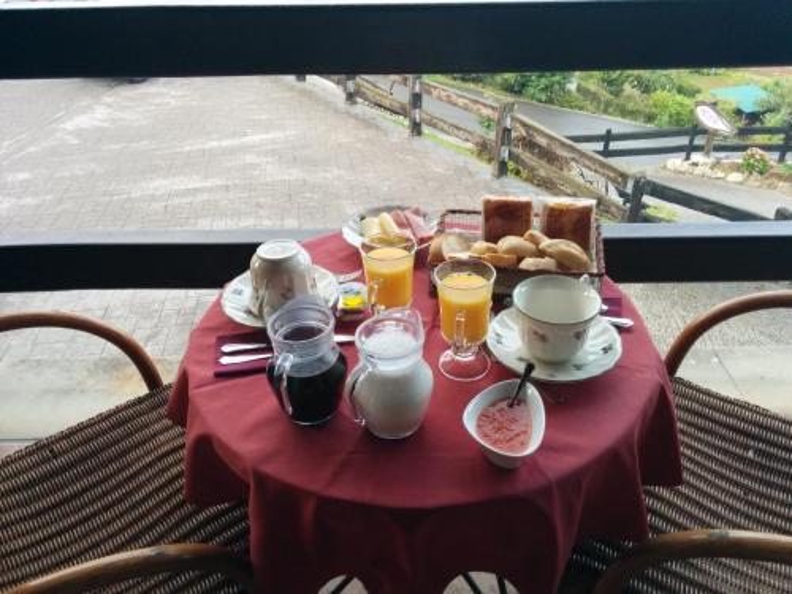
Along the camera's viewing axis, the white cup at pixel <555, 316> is 103.9 cm out.
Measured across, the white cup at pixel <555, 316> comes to 10.0 cm.
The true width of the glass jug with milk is 8.4 cm.
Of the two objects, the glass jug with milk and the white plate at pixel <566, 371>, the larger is the white plate.
